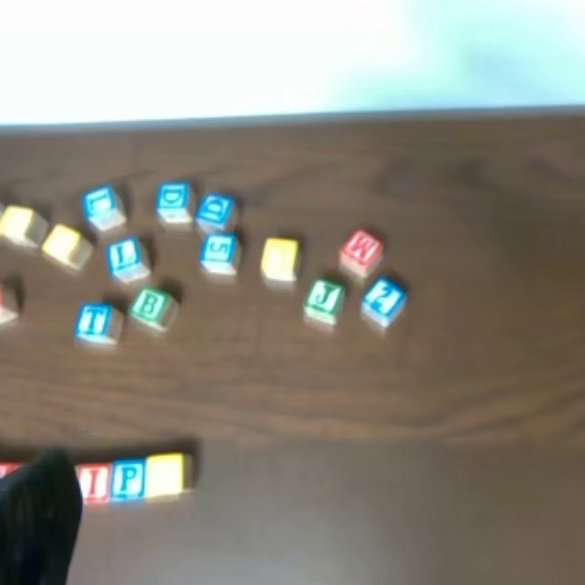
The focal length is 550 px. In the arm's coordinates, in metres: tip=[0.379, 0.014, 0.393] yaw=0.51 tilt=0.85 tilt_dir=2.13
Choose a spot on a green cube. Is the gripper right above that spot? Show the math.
Green cube: pixel (326, 293)
Where the gripper would land: (366, 514)
Error right in the picture ≈ -0.033 m
Error up in the picture ≈ 0.186 m
Picture right, in the arm's axes = (cos(yaw), sin(yaw)) = (cos(0.51), sin(0.51)) = (0.873, 0.488)
Picture up, in the arm's axes = (-sin(yaw), cos(yaw)) = (-0.488, 0.873)
Move = error right · picture right + error up · picture up = -0.033 · (0.873, 0.488) + 0.186 · (-0.488, 0.873) = (-0.120, 0.146) m
New position = tip + move = (0.379, 0.014) + (-0.120, 0.146) = (0.259, 0.160) m
Length of the move = √((-0.120)² + 0.146²) = 0.189 m
Lined up (within 0.02 m)? 0.189 ≥ 0.02, so no
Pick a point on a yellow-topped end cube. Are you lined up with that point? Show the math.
Yellow-topped end cube: pixel (281, 247)
Where the gripper would land: (366, 514)
Error right in the picture ≈ -0.077 m
Error up in the picture ≈ 0.232 m
Picture right, in the arm's axes = (cos(yaw), sin(yaw)) = (cos(0.51), sin(0.51)) = (0.873, 0.488)
Picture up, in the arm's axes = (-sin(yaw), cos(yaw)) = (-0.488, 0.873)
Move = error right · picture right + error up · picture up = -0.077 · (0.873, 0.488) + 0.232 · (-0.488, 0.873) = (-0.180, 0.165) m
New position = tip + move = (0.379, 0.014) + (-0.180, 0.165) = (0.199, 0.179) m
Length of the move = √((-0.180)² + 0.165²) = 0.244 m
Lined up (within 0.02 m)? 0.244 ≥ 0.02, so no
